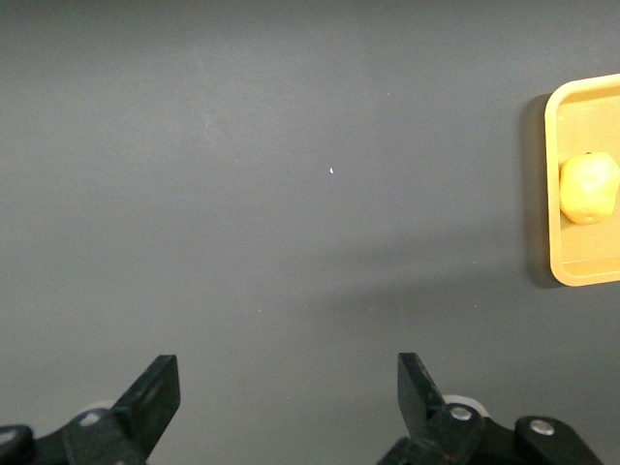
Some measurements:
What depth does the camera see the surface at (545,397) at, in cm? Somewhere near 55.9 cm.
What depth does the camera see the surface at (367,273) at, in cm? Somewhere near 52.5 cm.
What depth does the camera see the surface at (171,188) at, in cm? Somewhere near 50.4 cm.
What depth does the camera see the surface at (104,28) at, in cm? Somewhere near 46.8 cm.
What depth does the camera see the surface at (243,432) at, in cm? Somewhere near 56.9 cm.
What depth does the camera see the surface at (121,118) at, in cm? Somewhere near 48.7 cm.
